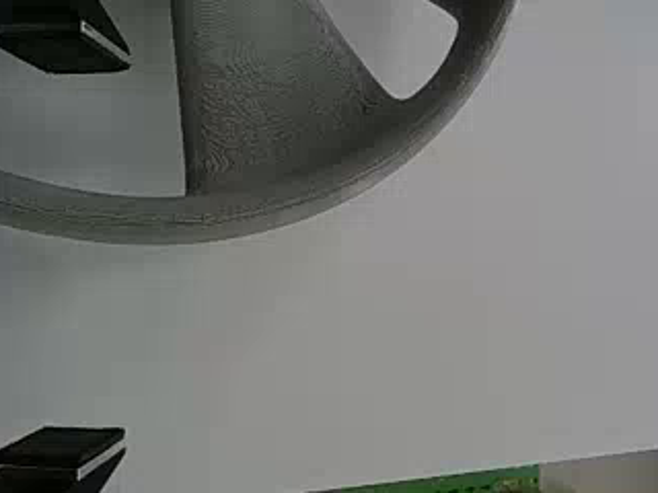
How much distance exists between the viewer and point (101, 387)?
0.782 feet

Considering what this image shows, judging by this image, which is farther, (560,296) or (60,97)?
(560,296)

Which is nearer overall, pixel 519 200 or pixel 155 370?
pixel 155 370

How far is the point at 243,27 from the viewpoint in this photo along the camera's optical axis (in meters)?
0.159

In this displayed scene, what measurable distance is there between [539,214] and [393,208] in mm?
98

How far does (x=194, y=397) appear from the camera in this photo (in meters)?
0.246

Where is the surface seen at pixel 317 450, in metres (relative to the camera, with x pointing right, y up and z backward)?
(-0.006, -0.120, -0.259)

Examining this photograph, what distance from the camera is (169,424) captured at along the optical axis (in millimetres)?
245

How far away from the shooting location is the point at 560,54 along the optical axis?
10.75 inches

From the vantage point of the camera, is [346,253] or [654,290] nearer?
[346,253]

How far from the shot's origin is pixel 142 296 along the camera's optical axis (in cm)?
24.0

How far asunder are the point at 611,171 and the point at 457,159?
0.365 ft

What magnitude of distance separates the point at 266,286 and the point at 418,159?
0.379ft

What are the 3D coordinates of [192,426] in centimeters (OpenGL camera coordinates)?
(-7.5, -9.9, -24.7)

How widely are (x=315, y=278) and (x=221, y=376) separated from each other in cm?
7.5

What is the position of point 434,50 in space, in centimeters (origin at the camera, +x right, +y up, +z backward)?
(6.3, 11.6, -25.9)

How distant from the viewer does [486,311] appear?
0.273m

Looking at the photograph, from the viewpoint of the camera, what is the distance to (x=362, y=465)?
0.264 metres

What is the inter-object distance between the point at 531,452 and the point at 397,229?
6.91 inches

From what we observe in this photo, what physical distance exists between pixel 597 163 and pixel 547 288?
0.292 ft

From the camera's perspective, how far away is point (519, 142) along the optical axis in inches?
10.67
